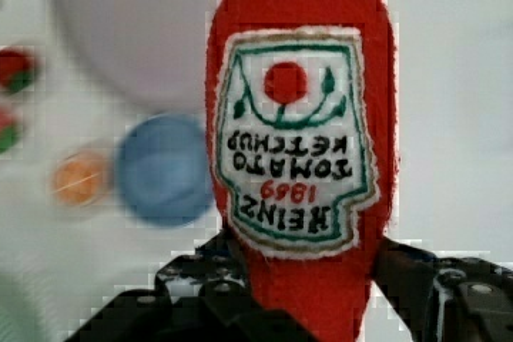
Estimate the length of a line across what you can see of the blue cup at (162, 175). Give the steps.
Actual size: about 11.1 cm
Endpoints: (154, 117), (169, 226)
Apparent size = sqrt((169 - 154)^2 + (226 - 117)^2) = 110 px
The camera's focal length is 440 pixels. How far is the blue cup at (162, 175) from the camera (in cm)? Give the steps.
Distance from the camera = focal length * actual size / apparent size = 440 * 11.1 / 110 = 44.4 cm
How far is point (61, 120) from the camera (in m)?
0.455
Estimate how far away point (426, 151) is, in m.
0.425
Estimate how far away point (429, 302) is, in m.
0.122
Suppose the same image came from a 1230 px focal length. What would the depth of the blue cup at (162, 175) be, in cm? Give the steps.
Distance from the camera = focal length * actual size / apparent size = 1230 * 11.1 / 110 = 124.1 cm
